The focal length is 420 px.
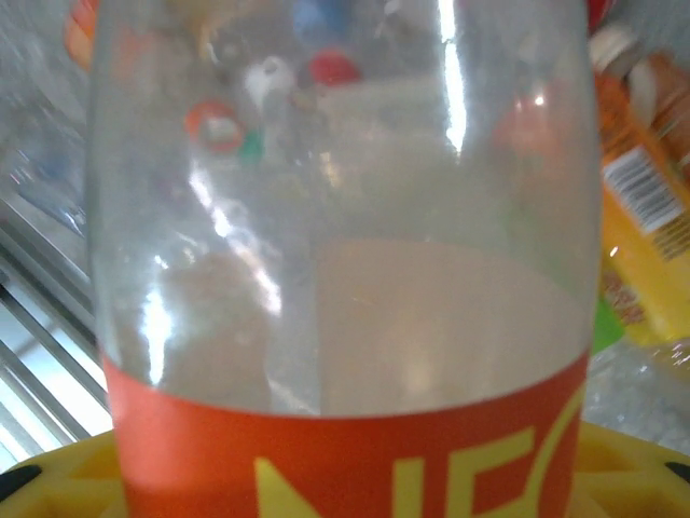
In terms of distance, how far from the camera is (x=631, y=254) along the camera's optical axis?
0.589 ft

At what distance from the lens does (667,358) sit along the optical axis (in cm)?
20.6

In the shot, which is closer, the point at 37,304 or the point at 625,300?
the point at 625,300

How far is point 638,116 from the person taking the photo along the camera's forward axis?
20.4 cm

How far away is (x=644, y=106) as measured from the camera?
0.204 meters

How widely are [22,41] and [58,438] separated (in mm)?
311

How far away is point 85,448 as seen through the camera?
70 mm

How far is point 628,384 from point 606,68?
0.547 feet

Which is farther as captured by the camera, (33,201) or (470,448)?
(33,201)

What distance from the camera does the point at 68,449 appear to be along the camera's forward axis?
69mm

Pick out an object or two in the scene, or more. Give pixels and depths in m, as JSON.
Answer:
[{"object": "barcode", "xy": [636, 205], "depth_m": 0.178}]

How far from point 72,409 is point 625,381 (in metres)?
0.350

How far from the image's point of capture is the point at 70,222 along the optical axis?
1.010 ft

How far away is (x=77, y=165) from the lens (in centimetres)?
31.3

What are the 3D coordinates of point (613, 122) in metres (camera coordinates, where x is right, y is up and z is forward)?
(0.118, 0.060, 0.183)

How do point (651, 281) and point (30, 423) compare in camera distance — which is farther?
point (30, 423)

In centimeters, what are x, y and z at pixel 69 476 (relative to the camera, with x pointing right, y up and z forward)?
(-4.1, -3.2, 6.1)

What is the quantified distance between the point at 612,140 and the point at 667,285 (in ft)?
0.215
